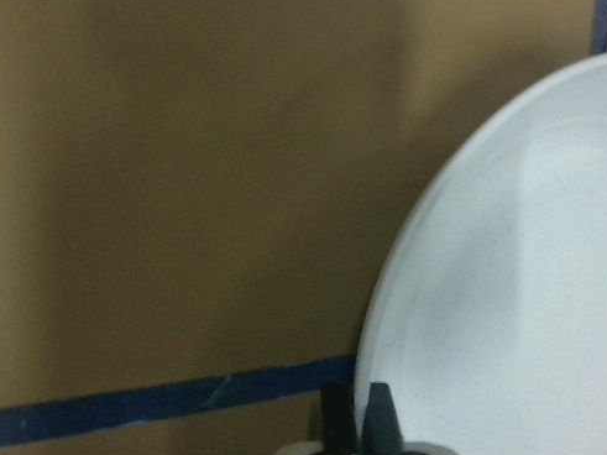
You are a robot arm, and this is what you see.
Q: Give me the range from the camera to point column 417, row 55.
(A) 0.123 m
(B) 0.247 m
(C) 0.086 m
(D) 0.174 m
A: (D) 0.174 m
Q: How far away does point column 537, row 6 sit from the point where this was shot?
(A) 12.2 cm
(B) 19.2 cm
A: (B) 19.2 cm
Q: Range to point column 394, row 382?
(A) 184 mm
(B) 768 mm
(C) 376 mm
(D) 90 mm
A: (A) 184 mm
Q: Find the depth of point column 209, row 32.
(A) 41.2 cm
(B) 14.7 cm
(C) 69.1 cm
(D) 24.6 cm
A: (B) 14.7 cm
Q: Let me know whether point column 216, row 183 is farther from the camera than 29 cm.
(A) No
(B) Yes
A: (A) No
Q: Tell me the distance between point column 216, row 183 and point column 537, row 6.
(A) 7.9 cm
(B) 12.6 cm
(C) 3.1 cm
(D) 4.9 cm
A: (B) 12.6 cm
